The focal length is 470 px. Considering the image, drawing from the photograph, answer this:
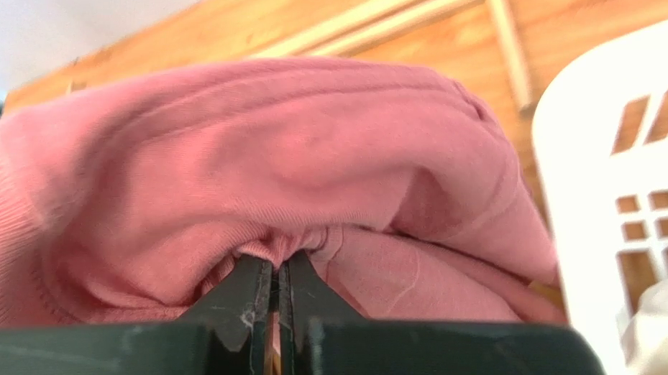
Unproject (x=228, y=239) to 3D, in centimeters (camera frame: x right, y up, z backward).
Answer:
(-2.7, -1.3, -11.7)

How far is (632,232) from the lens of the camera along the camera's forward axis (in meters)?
0.355

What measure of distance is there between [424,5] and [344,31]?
81 millimetres

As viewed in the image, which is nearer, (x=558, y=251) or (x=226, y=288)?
(x=226, y=288)

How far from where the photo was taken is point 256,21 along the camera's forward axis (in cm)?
58.7

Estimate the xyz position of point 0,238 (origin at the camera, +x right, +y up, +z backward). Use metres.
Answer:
(-0.073, -0.011, -0.094)

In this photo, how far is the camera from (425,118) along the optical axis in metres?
0.138

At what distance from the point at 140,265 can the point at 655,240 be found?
1.170 ft

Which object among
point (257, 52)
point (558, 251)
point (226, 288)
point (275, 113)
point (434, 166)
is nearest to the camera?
point (226, 288)

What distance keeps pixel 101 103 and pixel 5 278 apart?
0.150 ft

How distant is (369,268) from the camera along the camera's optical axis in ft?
0.476

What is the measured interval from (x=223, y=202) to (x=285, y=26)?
49.4 centimetres

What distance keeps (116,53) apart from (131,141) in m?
0.690

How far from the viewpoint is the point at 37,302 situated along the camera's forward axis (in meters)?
0.105

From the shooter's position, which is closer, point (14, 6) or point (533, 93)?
point (533, 93)

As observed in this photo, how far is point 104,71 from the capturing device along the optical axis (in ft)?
2.289

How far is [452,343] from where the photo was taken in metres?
0.034

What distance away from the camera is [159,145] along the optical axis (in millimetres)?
110

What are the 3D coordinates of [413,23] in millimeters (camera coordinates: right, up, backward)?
(78, 163, -476)

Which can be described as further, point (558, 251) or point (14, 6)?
point (14, 6)

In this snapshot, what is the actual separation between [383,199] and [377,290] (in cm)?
3.0

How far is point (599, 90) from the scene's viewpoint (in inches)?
10.28

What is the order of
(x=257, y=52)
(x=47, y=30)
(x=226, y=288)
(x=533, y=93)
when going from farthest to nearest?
(x=47, y=30), (x=257, y=52), (x=533, y=93), (x=226, y=288)
